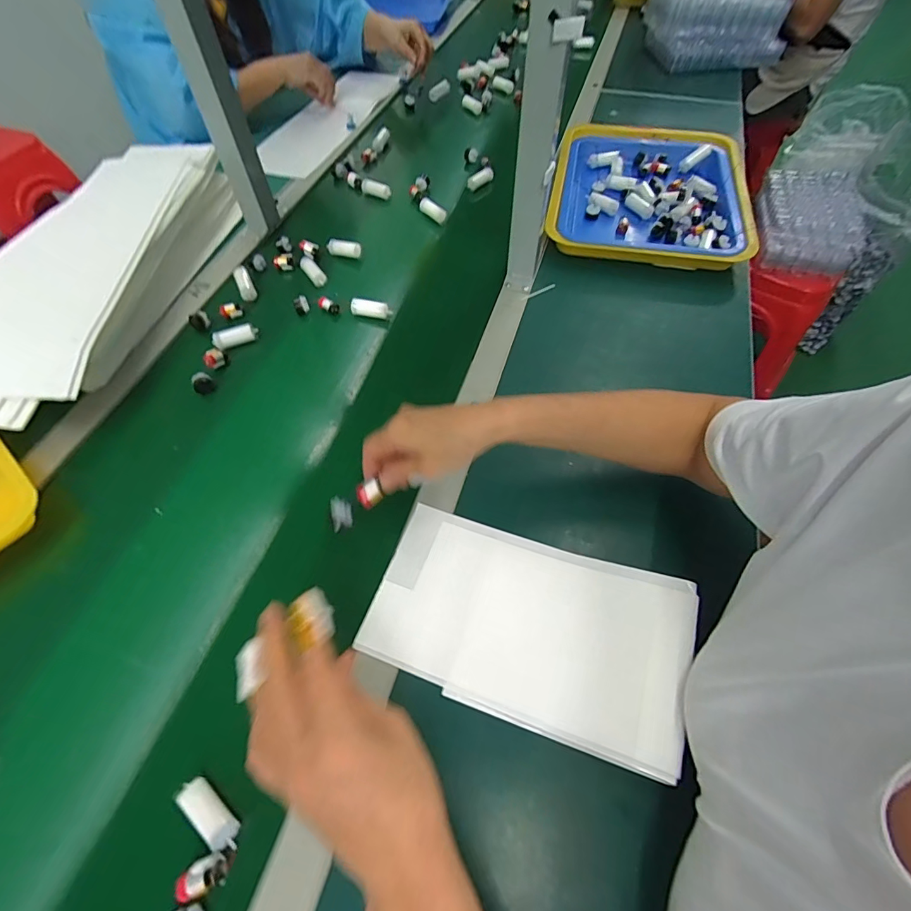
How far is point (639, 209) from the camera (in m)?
0.699
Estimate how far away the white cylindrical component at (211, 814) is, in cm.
33.5
